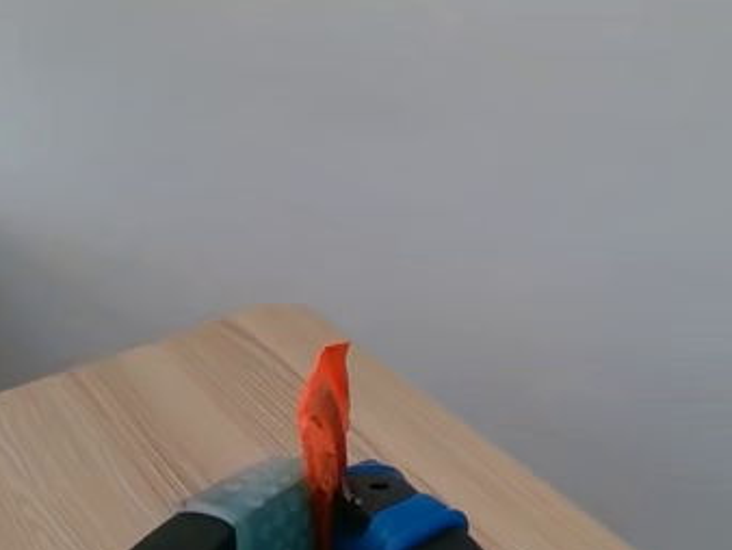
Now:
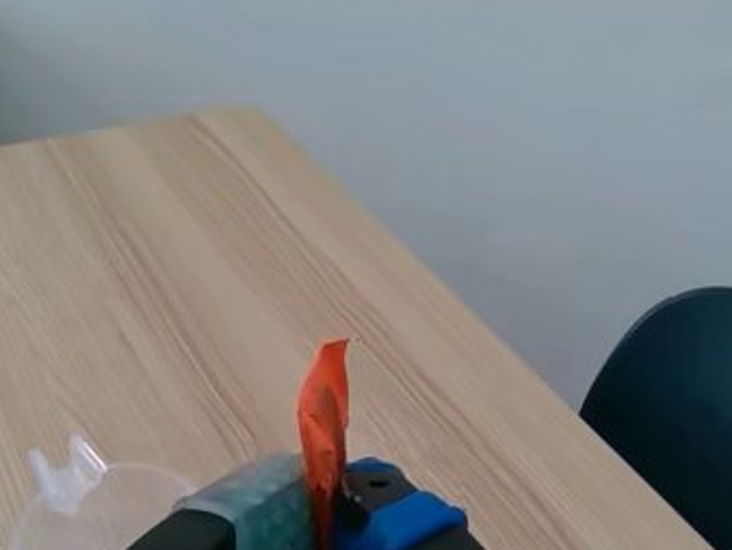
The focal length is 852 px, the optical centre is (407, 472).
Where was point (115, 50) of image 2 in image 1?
[125, 252]
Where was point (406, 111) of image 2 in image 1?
[437, 279]
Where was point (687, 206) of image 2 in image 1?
out of view
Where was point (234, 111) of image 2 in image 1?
[269, 308]
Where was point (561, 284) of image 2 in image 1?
[620, 433]
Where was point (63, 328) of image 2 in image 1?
out of view
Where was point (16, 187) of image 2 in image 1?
[48, 428]
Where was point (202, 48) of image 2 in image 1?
[216, 240]
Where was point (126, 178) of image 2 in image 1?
[168, 402]
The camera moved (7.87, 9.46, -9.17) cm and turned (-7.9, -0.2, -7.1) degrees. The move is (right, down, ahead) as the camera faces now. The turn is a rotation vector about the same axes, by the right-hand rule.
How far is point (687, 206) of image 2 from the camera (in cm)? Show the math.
Match in image 1: out of view, so can't triangulate
Depth ≈ 103.7 cm
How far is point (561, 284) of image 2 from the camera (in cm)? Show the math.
Match in image 1: (620, 433)
Lens distortion: small
Corrected for the turn = (620, 433) rotated by (7.9, 0.2, 7.1) degrees = (637, 341)
Disparity in x = 637 - 561 = 76 px
Pixels from centre = 637 - 407 = 230 px
Depth = (focal length * move right - pixels from centre * move ahead) / disparity = (852 * 7.87 - 230 * (-9.17)) / 76 = (6705.24 - (-2109.1)) / 76 = 8814.34 / 76 = 116.0 cm
